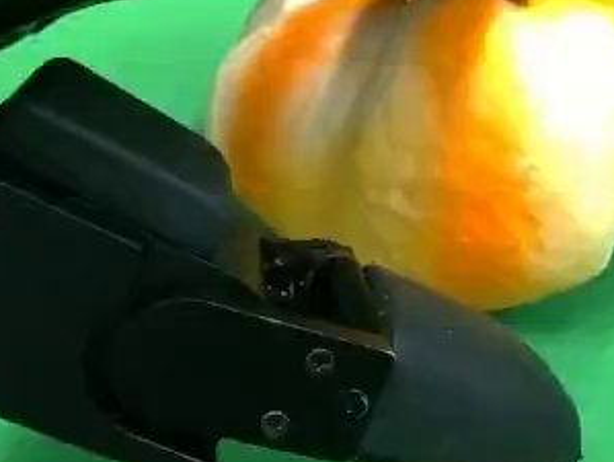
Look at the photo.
How much is the distance from pixel <432, 72> to the orange-and-white bread at <495, 132>, in cm? Just the number.
Answer: 1.4
If you stretched a string from pixel <551, 426> straight to pixel <582, 107>, how long would it be, in cm? Just the number.
Answer: 5.7
When you look at this photo, can you tell me which of the two, the orange-and-white bread at <495, 132> or pixel <278, 389>, is positioned farther away from the camera that took it?
Answer: orange-and-white bread at <495, 132>
Determine whether pixel <136, 37> is located at a distance greater than 50 cm from the camera. Answer yes or no.
Answer: No
